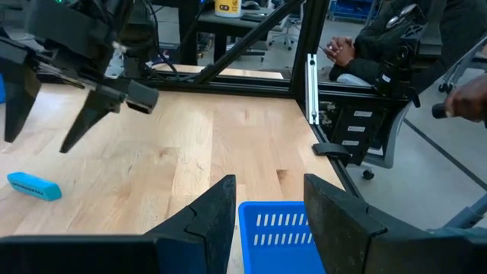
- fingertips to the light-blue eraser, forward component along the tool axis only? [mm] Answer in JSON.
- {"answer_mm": 127}
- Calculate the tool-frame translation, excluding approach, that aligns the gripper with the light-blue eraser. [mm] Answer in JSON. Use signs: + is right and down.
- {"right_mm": -234, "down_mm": 78}
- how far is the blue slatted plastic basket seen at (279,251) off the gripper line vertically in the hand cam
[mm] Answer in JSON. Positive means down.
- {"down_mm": 134}
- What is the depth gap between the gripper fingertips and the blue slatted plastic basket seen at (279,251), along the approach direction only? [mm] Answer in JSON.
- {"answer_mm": 96}
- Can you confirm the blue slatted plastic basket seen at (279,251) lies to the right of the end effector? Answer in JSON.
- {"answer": true}
